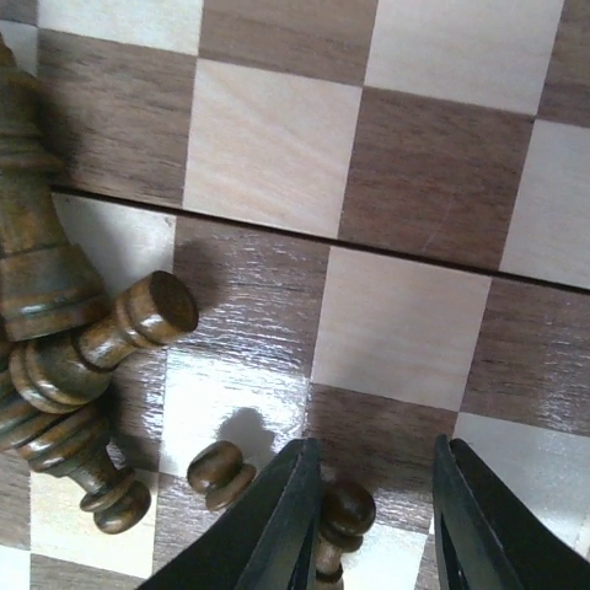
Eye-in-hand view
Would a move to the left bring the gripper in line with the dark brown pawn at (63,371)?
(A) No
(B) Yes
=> B
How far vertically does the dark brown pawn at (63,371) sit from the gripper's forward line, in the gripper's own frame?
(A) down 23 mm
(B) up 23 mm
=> B
